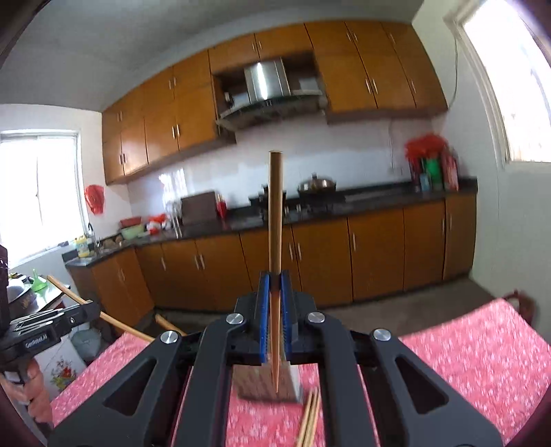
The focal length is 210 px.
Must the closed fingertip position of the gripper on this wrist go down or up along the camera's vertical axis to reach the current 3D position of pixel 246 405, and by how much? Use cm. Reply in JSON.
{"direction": "down", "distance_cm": 31.8}

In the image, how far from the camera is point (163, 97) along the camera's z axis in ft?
5.179

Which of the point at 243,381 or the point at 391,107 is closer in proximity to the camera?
the point at 243,381

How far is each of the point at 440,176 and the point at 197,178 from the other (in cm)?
235.6

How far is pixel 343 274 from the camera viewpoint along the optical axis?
4.703 feet

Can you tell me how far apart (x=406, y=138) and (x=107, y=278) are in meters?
2.984

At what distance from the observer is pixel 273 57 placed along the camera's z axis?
1383mm

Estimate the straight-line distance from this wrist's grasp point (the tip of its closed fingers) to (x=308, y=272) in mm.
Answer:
1397

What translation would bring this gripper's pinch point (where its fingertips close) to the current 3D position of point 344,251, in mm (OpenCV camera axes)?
(477, 155, 1266)

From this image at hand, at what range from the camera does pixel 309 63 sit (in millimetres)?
1525

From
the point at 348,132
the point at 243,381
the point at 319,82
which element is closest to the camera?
the point at 243,381

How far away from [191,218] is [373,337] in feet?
7.248

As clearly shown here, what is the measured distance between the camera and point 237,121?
1.609 m

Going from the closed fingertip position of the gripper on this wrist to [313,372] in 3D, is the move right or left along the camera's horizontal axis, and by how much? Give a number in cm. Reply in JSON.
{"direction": "right", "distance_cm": 8.1}

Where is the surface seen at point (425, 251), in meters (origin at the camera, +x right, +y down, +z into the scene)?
(1.116, 0.210, 1.286)

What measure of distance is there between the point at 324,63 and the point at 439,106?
1.057m

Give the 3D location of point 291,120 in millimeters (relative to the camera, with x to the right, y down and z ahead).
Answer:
(150, -957, 1808)

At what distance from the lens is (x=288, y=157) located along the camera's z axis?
188.5 centimetres

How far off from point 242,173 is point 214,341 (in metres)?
2.015

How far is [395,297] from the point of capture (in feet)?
4.680

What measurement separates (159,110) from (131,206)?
53.79 inches

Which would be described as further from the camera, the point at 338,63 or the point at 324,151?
the point at 324,151

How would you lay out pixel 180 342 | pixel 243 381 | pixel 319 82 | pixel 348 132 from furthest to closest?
pixel 348 132 > pixel 319 82 > pixel 243 381 > pixel 180 342

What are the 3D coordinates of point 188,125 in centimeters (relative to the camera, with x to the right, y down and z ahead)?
(-74.5, -84.9, 159.6)

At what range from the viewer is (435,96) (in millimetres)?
1172

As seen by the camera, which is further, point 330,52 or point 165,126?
point 165,126

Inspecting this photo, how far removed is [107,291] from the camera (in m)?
1.302
